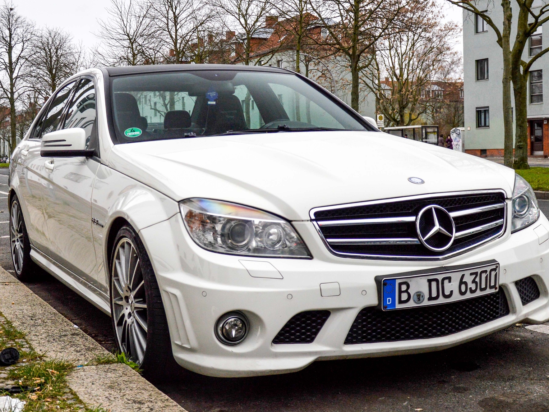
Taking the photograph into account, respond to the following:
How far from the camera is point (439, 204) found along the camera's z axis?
11.5ft

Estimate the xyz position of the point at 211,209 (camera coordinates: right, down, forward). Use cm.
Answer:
(-26, 1, 331)

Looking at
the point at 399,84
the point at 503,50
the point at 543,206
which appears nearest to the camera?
the point at 543,206

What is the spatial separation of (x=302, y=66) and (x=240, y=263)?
2039 inches

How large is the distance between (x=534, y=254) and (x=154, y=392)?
1.86 metres

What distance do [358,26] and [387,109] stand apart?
29.9 metres

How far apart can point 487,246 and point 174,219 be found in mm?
1402

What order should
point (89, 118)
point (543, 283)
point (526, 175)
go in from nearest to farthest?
point (543, 283)
point (89, 118)
point (526, 175)

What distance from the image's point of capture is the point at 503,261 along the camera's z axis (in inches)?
142

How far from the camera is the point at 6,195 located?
63.7ft

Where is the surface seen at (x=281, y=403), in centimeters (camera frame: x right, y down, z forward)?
(3, 85, 349)

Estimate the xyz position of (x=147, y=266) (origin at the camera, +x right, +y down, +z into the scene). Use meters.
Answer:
(-0.56, 0.26, 3.51)

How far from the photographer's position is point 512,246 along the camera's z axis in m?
3.70

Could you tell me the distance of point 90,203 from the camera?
4294 millimetres

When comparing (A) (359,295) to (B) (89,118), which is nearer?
(A) (359,295)

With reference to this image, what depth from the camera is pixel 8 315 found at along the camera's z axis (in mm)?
4740

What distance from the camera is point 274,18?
3661cm

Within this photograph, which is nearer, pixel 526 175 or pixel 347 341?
pixel 347 341

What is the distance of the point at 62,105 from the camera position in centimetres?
590

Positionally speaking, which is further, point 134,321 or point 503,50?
point 503,50

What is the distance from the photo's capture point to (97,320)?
16.9 feet

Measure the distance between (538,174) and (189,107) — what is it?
18.0 metres

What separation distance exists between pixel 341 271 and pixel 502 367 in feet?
3.85
